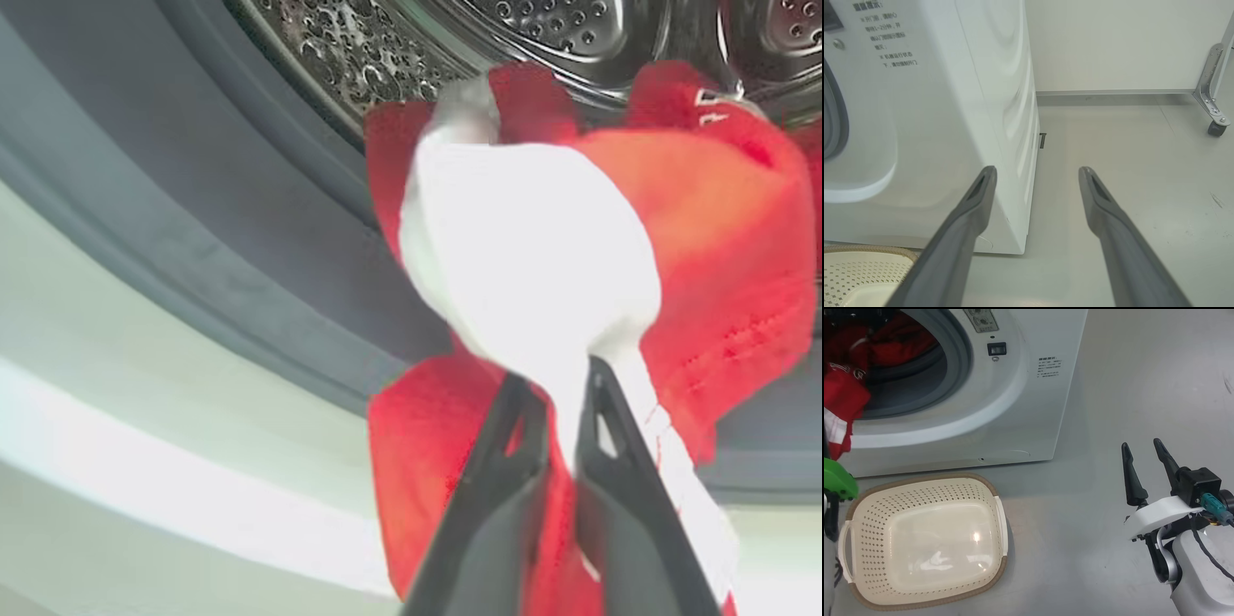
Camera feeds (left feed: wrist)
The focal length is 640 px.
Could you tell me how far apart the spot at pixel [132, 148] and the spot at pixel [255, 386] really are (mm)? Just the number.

79

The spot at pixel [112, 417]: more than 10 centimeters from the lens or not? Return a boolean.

true

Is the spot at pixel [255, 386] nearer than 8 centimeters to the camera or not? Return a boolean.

false

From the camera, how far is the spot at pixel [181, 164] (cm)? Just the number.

14.8

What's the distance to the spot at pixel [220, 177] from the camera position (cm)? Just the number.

15.6

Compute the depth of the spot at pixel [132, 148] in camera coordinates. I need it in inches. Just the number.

5.5

